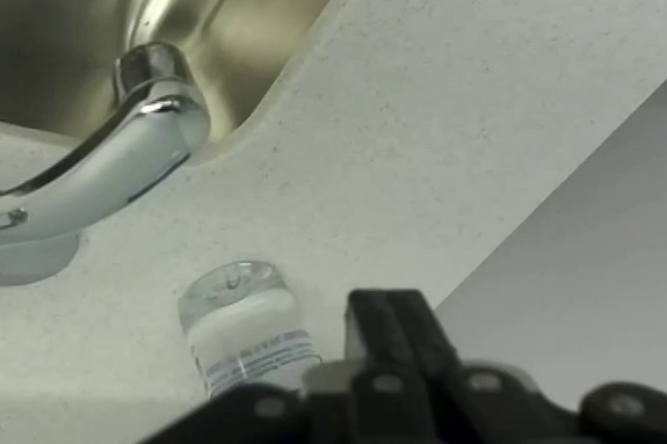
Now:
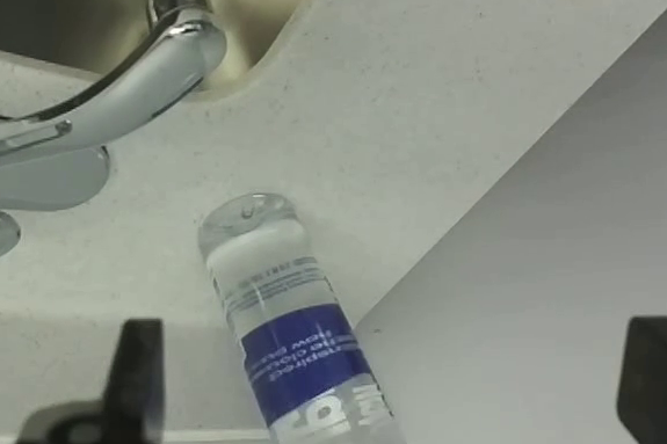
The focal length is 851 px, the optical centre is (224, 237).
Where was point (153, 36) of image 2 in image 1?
[122, 113]
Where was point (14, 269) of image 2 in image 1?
out of view
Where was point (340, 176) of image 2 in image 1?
[333, 242]
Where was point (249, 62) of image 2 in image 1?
[234, 121]
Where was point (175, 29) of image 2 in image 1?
[148, 106]
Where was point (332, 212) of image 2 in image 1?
[324, 279]
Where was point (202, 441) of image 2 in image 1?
out of view
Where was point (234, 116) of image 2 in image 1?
[218, 180]
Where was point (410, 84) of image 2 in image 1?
[410, 144]
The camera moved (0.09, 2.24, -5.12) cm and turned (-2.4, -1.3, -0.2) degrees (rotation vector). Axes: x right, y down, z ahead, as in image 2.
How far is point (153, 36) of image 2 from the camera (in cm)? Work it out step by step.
Same point in image 1: (122, 113)
Lens distortion: small
With the camera's turn undone = (122, 113) rotated by (2.4, 1.3, 0.2) degrees = (141, 76)
Shift in y = 76 - 36 = 40 px
Pixels from centre = 76 - 237 = -161 px
Depth = (focal length × move down - pixels from centre × move ahead) / shift = (851 × 2.24 - (-161) × (-5.12)) / 40 = (1906.24 - 824.32) / 40 = 1081.92 / 40 = 27.0 cm
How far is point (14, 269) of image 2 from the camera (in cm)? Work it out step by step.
Same point in image 1: out of view, so can't triangulate
Depth ≈ 56.2 cm
